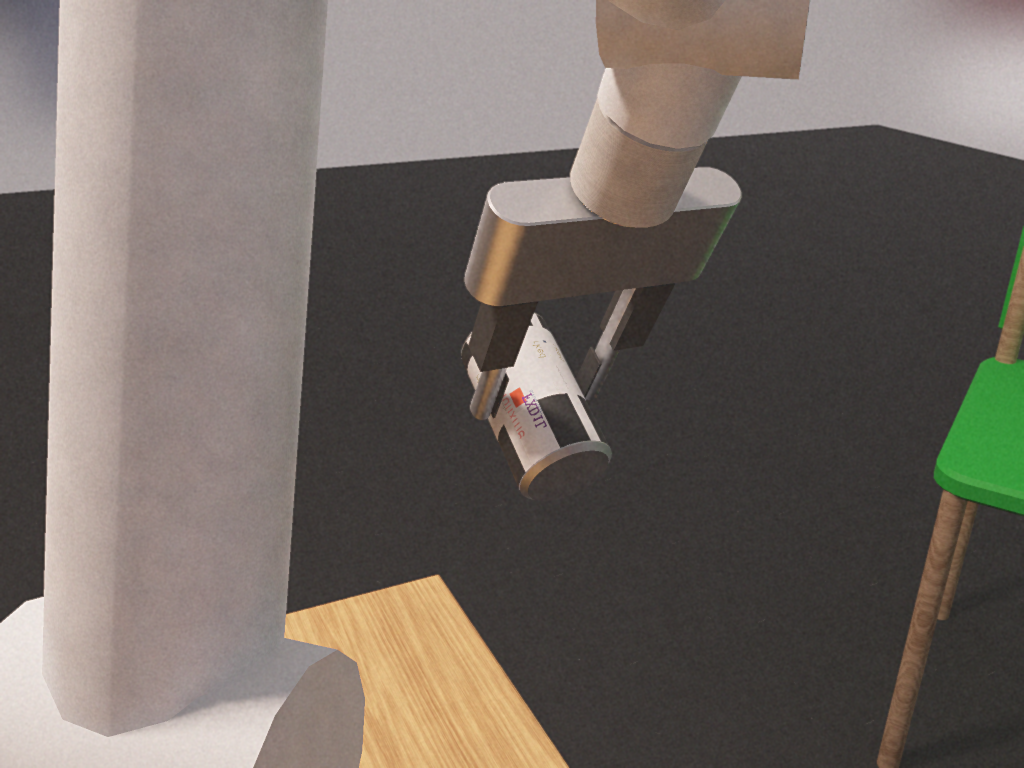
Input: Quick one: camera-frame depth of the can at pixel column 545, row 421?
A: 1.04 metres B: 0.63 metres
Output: B
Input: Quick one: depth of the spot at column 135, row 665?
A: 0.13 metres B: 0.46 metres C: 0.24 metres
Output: C
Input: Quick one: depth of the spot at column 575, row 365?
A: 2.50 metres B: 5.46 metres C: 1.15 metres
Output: A
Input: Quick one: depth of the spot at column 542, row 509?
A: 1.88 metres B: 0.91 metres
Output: A
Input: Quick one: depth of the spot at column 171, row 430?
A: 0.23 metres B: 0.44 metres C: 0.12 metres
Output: A
